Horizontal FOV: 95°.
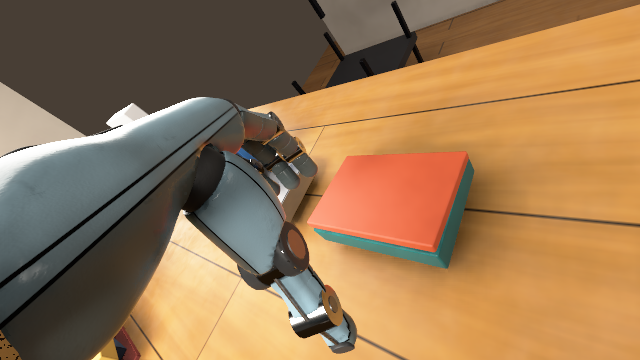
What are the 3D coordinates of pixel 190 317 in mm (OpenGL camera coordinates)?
(-187, -198, -428)

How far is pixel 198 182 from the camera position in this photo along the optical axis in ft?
0.324

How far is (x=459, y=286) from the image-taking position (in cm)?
24.2

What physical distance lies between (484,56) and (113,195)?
0.441 m

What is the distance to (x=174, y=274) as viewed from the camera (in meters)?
0.527

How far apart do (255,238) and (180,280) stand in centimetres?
47.1

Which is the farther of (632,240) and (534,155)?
(534,155)

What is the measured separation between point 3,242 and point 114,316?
0.024m

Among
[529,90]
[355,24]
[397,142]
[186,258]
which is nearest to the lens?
[529,90]

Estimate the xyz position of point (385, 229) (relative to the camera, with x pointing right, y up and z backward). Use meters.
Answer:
(0.056, -0.042, -0.254)

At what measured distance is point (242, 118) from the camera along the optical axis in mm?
157

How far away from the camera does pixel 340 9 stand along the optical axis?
2659mm

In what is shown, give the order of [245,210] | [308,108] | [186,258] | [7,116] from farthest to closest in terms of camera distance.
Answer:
[7,116] → [308,108] → [186,258] → [245,210]

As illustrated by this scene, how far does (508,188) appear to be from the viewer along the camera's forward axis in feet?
0.870

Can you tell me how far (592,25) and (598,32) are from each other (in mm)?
15

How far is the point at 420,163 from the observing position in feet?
0.932

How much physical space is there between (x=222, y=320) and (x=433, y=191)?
0.311m

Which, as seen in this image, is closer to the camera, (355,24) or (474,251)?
(474,251)

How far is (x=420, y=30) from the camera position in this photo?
247.3cm

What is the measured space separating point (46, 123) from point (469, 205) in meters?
1.769

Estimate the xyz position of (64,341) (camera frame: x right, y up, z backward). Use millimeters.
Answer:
(-44, -28, -51)

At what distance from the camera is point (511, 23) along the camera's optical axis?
1.864 metres

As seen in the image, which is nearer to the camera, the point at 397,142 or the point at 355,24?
the point at 397,142
